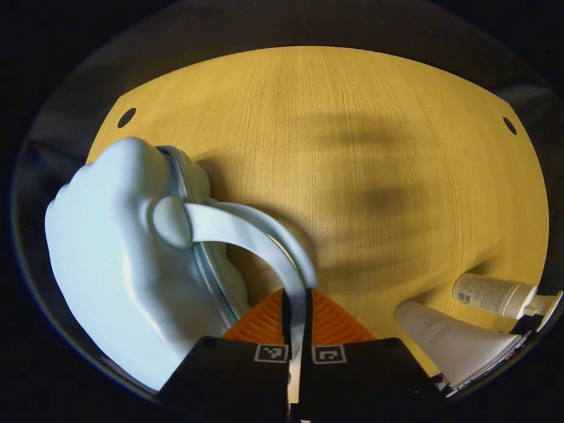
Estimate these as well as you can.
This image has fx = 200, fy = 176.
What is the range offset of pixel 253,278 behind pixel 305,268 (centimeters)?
4.4
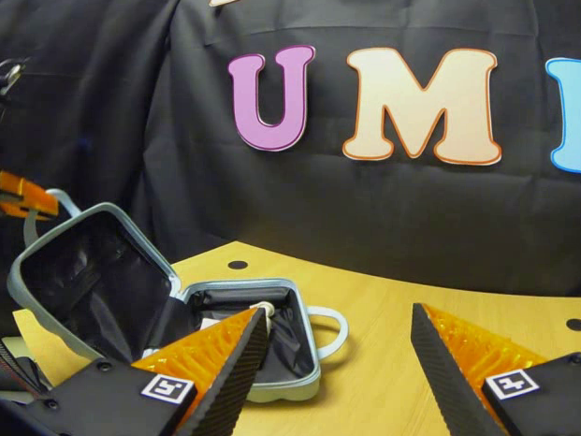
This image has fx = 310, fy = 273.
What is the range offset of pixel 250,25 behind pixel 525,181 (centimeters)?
29.9
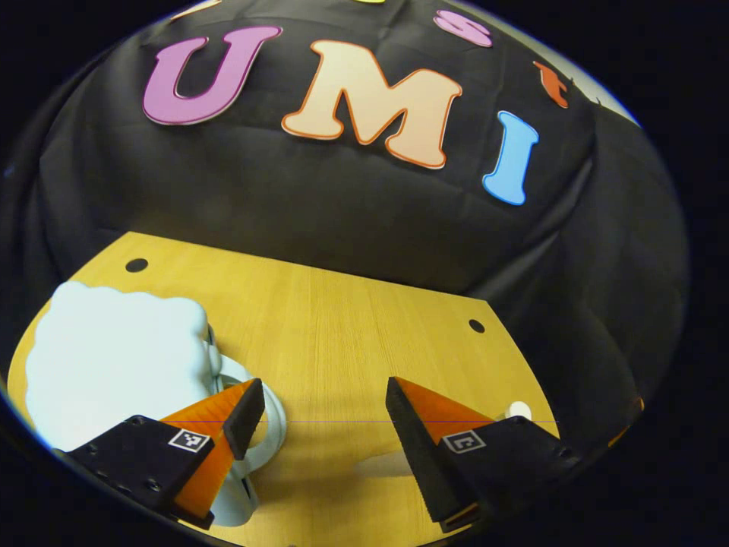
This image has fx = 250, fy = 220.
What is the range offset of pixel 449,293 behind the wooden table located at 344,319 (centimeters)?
25.8
